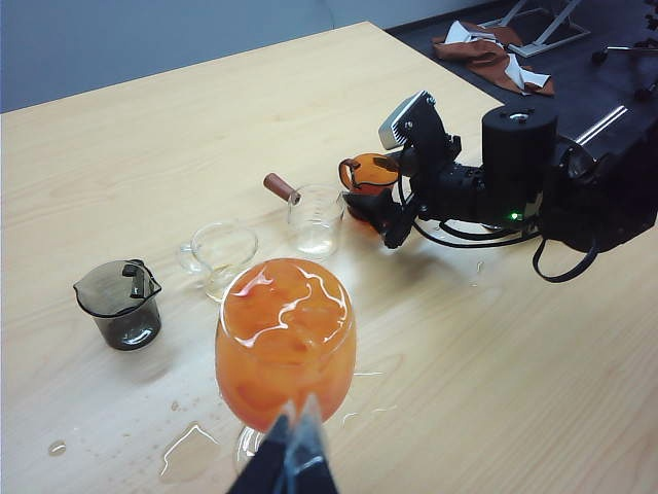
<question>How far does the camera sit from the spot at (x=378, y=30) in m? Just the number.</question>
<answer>0.921</answer>
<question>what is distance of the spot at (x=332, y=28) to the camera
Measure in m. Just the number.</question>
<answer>2.433</answer>
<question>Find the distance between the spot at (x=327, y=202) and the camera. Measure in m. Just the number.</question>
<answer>0.569</answer>
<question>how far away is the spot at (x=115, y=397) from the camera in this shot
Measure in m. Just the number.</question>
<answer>0.390</answer>
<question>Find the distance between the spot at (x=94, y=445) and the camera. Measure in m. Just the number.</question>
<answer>0.363</answer>
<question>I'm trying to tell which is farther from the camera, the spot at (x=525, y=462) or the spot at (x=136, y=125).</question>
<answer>spot at (x=136, y=125)</answer>
